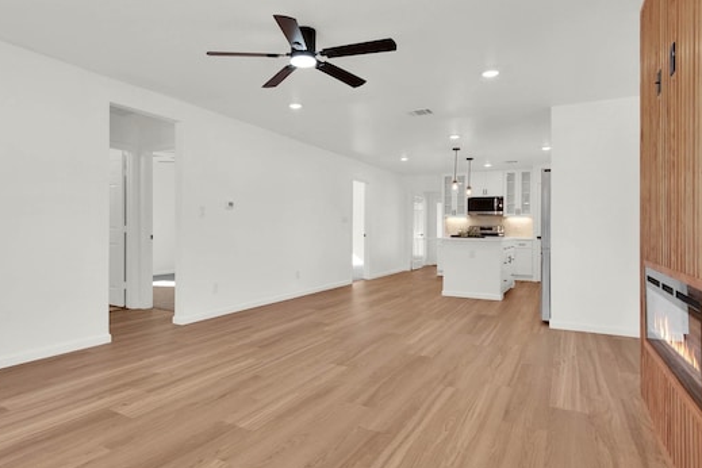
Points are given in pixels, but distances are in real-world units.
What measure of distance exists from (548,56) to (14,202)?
15.3ft

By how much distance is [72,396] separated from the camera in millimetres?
2841

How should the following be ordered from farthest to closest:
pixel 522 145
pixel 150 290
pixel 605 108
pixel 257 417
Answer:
pixel 522 145 > pixel 150 290 > pixel 605 108 > pixel 257 417

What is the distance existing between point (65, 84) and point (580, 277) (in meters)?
5.79

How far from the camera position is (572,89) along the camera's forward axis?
462cm

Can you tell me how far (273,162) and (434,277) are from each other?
4.99 m

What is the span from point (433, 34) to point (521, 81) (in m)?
1.53

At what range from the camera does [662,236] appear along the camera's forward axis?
7.47 ft

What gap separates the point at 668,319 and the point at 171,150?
5499 millimetres

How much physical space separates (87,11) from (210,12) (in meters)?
0.86

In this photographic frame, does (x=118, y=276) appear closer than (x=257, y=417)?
No

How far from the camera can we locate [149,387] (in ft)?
9.97

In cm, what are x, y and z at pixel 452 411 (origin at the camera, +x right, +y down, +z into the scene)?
(63, 112, 278)

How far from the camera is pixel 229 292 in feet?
18.6

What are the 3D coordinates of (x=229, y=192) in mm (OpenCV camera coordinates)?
(-1647, -557, 5639)

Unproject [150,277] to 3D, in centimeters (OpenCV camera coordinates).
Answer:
(-285, 62, 591)

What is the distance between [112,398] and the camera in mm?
2835

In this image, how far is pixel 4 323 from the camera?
131 inches

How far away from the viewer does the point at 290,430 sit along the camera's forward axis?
8.06ft

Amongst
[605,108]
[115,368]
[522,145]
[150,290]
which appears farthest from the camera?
[522,145]

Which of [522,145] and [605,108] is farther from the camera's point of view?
[522,145]

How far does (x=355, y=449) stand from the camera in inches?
89.5
